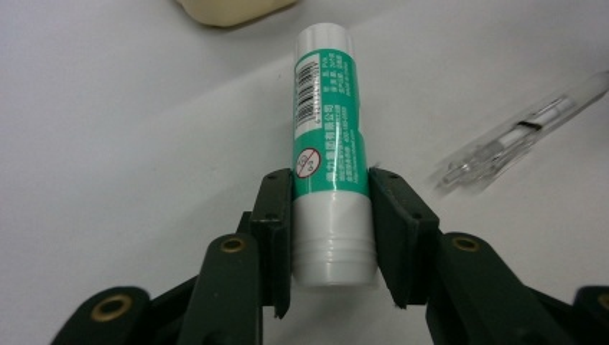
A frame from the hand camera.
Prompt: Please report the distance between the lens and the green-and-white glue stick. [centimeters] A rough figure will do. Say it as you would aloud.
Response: nine centimetres

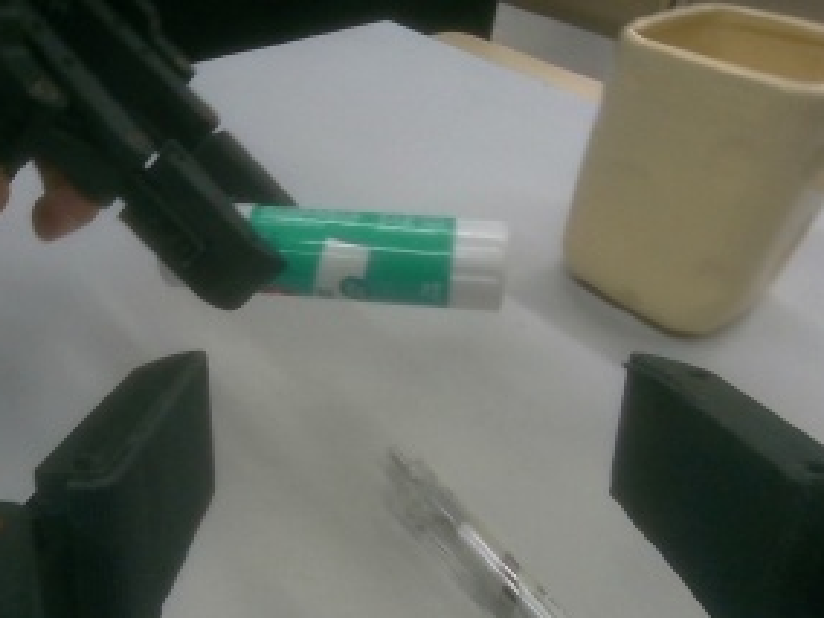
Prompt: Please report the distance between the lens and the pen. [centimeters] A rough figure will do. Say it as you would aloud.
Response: nineteen centimetres

